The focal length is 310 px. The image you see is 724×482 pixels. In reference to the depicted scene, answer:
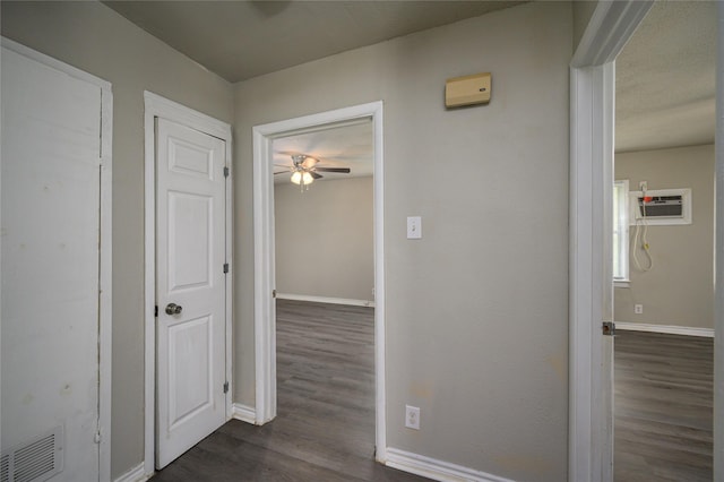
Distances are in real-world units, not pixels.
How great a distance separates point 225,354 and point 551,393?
2.05 metres

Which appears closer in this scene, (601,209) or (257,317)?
(601,209)

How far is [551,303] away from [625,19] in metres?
1.16

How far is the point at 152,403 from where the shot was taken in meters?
1.75

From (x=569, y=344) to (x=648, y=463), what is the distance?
3.82 feet

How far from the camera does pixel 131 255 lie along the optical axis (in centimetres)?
168

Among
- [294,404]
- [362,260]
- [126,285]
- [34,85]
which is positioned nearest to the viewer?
[34,85]

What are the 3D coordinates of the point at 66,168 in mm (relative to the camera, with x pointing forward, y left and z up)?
(1392, 1333, 329)

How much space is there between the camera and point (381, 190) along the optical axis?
6.08 feet

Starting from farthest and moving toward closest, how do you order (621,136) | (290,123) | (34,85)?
(621,136) → (290,123) → (34,85)

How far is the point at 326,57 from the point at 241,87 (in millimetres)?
739

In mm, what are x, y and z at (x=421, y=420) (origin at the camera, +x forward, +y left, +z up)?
(1770, -340, -1028)

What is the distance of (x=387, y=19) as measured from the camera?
1.66 metres

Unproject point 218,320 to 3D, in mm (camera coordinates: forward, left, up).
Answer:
(2180, 1010, -563)

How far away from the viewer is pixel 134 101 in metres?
1.69

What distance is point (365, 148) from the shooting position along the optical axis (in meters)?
4.33

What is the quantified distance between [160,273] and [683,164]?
6009 mm

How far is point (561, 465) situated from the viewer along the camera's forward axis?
150cm

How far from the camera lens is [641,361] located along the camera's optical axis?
3.31 metres

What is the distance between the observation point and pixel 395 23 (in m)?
1.68

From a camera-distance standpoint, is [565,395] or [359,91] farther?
[359,91]

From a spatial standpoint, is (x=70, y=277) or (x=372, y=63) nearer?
(x=70, y=277)

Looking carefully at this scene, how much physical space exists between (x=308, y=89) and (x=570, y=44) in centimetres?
148
